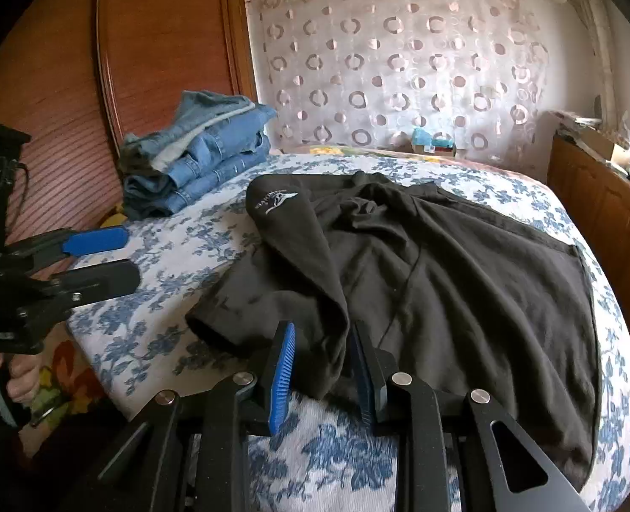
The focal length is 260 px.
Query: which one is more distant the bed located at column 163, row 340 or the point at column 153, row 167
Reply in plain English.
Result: Between the bed located at column 163, row 340 and the point at column 153, row 167, the one lying at greater depth is the point at column 153, row 167.
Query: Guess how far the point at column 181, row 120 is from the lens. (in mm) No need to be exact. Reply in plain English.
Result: Along the camera's viewing axis, the point at column 181, row 120 is 345 mm out.
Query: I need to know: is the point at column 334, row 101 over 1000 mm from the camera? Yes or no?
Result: yes
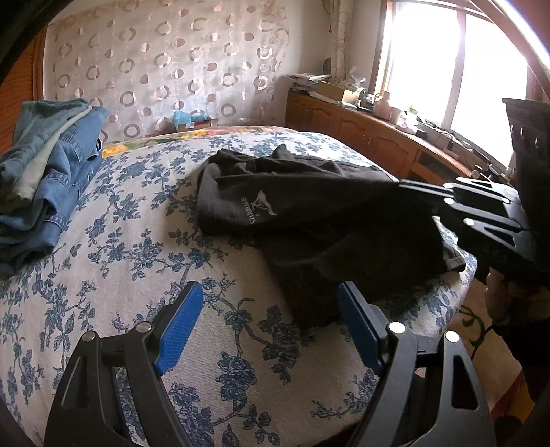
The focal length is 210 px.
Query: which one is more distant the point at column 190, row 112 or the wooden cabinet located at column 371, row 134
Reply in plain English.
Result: Between the point at column 190, row 112 and the wooden cabinet located at column 371, row 134, the one lying at greater depth is the point at column 190, row 112.
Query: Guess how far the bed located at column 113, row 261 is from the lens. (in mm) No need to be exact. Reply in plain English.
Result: Along the camera's viewing axis, the bed located at column 113, row 261 is 147 mm out.
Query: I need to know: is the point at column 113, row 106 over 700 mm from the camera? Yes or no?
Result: yes
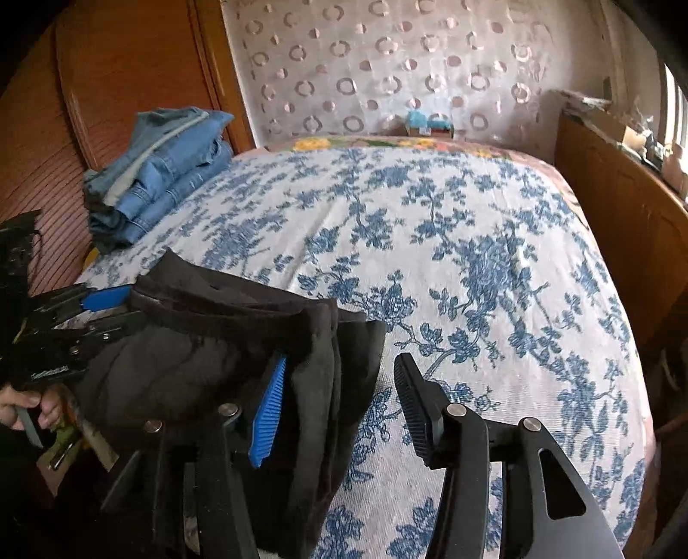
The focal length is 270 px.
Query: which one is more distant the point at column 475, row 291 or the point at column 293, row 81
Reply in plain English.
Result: Between the point at column 475, row 291 and the point at column 293, row 81, the one lying at greater depth is the point at column 293, row 81.
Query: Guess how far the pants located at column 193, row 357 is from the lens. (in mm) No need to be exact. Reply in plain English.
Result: Along the camera's viewing axis, the pants located at column 193, row 357 is 149 mm out.
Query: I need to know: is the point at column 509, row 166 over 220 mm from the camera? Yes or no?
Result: yes
